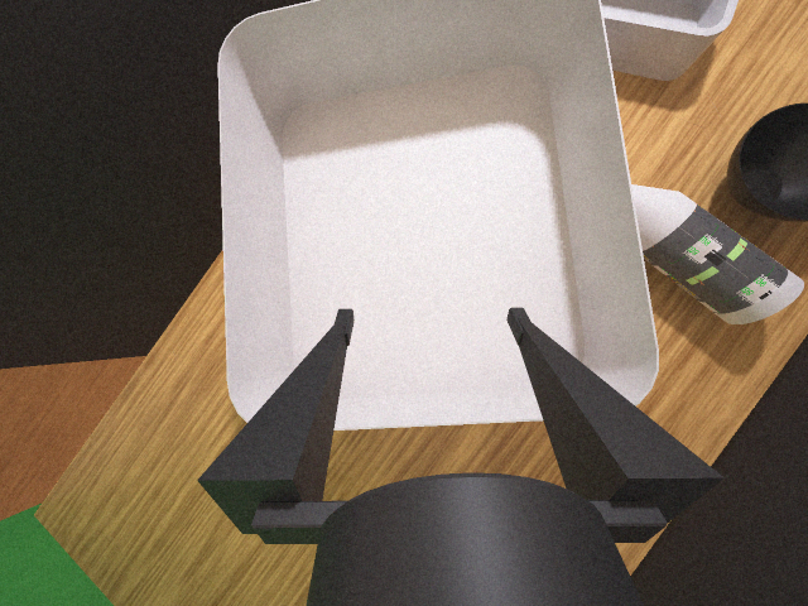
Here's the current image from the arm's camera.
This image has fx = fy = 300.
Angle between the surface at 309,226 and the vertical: 90°
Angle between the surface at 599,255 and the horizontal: 90°
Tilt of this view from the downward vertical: 9°
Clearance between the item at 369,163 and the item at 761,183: 0.130 meters
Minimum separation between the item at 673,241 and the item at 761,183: 0.029 meters
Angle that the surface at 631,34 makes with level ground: 90°
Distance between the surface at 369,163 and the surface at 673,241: 0.322 meters
